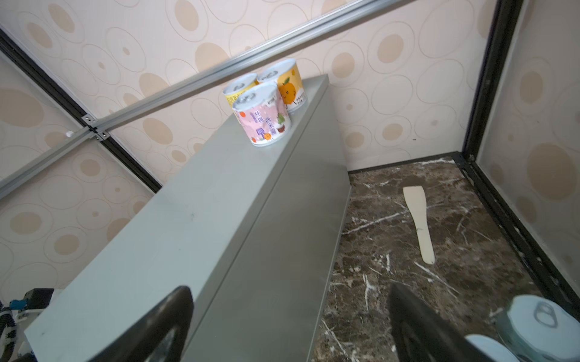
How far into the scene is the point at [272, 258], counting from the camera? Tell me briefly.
In camera coordinates, the point at [272, 258] has a depth of 28.0 cm.
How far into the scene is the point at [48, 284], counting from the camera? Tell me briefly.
In camera coordinates, the point at [48, 284] has a depth of 60.0 cm.
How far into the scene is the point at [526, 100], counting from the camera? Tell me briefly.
In camera coordinates, the point at [526, 100] has a depth of 41.7 cm.
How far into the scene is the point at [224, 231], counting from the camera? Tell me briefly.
In camera coordinates, the point at [224, 231] has a depth of 22.1 cm.
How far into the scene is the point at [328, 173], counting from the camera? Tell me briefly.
In camera coordinates, the point at [328, 173] has a depth of 46.4 cm.
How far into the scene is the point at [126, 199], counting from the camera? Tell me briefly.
In camera coordinates, the point at [126, 199] has a depth of 83.7 cm.
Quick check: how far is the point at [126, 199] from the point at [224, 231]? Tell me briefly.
The distance from the point at [126, 199] to the point at [224, 231] is 86.1 cm.
